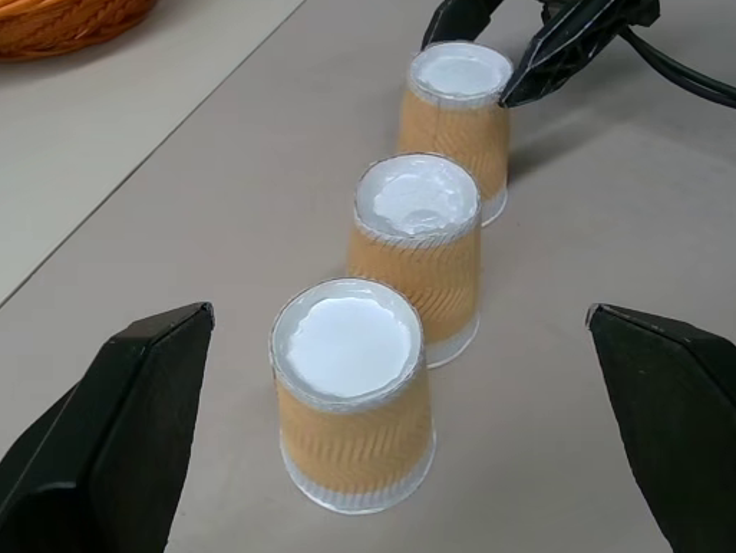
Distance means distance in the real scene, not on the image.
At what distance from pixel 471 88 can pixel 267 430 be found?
0.620 feet

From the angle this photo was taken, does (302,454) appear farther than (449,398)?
No

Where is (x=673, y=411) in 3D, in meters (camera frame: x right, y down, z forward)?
(0.042, 0.019, 0.079)

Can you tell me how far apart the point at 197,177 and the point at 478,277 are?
0.659 feet

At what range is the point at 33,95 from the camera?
422 millimetres

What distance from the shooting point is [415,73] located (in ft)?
0.933

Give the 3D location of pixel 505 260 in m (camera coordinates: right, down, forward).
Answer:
(0.075, -0.008, 0.311)

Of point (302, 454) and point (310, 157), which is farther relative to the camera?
point (310, 157)

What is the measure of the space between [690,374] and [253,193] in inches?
12.05

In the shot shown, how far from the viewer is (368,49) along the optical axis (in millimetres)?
442

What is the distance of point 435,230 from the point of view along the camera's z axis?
0.220m

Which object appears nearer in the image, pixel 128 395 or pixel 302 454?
pixel 128 395

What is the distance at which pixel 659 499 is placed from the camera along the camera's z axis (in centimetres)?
8.1

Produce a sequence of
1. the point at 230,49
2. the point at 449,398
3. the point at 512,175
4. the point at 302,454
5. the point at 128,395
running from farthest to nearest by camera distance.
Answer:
the point at 230,49, the point at 512,175, the point at 449,398, the point at 302,454, the point at 128,395

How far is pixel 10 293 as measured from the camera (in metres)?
0.312

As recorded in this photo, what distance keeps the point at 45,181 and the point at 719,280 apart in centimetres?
40.8

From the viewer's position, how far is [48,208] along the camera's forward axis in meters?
0.351

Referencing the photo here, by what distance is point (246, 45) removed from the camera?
452mm

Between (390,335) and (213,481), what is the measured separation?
11.5 cm

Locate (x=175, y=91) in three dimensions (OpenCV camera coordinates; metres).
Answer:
(-0.144, -0.138, 0.419)

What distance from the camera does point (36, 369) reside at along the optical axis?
0.923 ft

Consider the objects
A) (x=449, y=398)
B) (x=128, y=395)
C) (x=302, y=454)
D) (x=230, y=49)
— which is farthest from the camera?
(x=230, y=49)

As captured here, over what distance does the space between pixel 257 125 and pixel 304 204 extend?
8.6 cm
